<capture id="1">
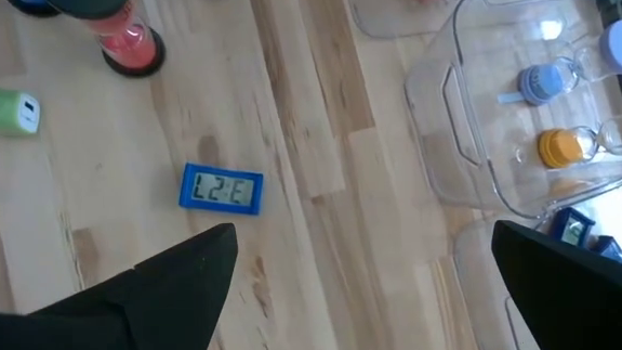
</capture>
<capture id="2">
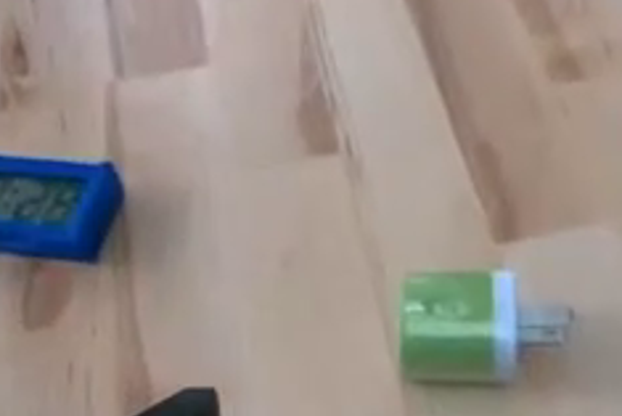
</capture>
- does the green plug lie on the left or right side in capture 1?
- left
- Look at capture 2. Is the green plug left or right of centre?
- right
